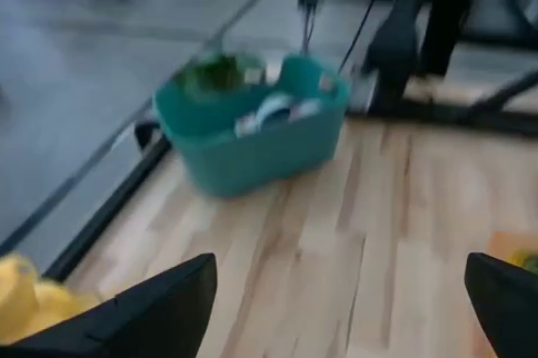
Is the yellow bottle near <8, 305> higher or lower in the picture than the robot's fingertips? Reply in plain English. The yellow bottle near <8, 305> is lower in the picture.
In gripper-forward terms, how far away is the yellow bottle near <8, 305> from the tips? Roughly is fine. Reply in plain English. That'd be 4 inches.
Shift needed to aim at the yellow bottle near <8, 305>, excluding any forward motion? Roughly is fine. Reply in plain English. Correction is 8 inches to the left and 3 inches down.
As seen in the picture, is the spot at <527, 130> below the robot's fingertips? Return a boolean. False.
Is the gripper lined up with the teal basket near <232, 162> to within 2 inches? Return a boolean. false
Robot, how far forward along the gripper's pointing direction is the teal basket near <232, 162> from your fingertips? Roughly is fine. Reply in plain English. 15 inches ahead.
